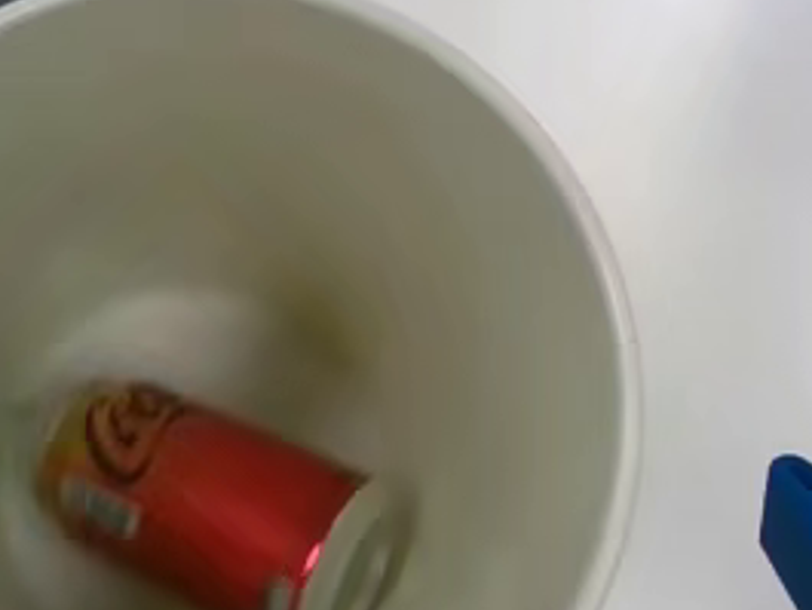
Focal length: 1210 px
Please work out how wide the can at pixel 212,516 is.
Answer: 5.7 cm.
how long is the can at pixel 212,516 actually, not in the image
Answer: 12.1 cm.
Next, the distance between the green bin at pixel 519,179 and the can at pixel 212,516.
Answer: 14.3 cm.
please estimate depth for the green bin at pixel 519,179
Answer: 31.8 cm.
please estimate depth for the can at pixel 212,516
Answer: 36.7 cm.
